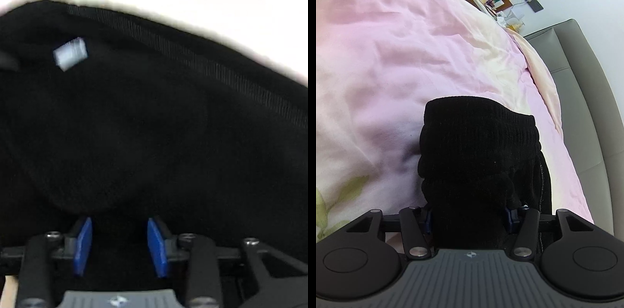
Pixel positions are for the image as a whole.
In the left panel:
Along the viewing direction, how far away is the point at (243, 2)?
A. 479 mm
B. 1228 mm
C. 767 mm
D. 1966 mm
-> A. 479 mm
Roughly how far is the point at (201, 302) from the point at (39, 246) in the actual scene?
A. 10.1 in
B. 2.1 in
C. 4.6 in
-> B. 2.1 in
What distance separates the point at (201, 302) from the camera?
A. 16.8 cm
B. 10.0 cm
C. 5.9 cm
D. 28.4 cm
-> C. 5.9 cm
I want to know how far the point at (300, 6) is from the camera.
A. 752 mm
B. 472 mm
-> B. 472 mm
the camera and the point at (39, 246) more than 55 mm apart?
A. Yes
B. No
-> A. Yes
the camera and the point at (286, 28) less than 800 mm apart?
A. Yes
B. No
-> A. Yes
